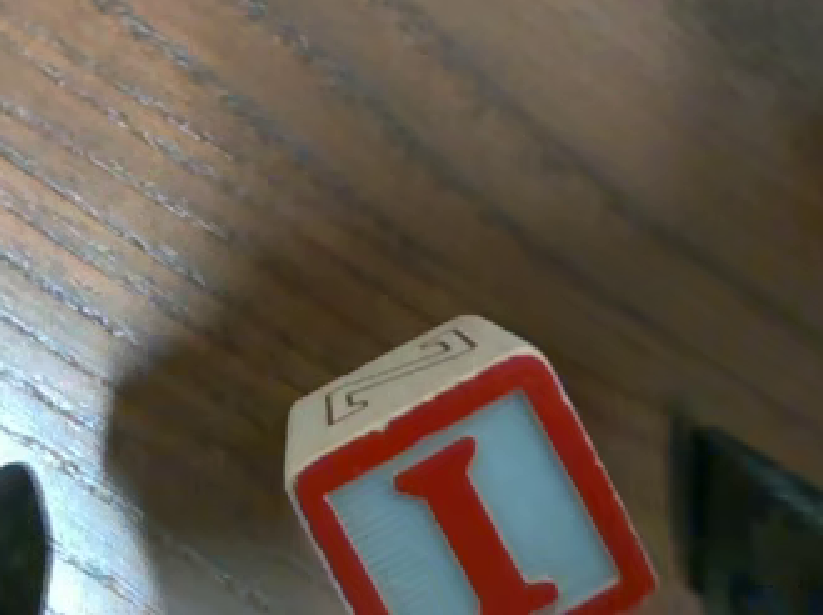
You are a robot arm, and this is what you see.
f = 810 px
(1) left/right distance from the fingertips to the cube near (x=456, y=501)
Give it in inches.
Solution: 0.5 inches to the right.
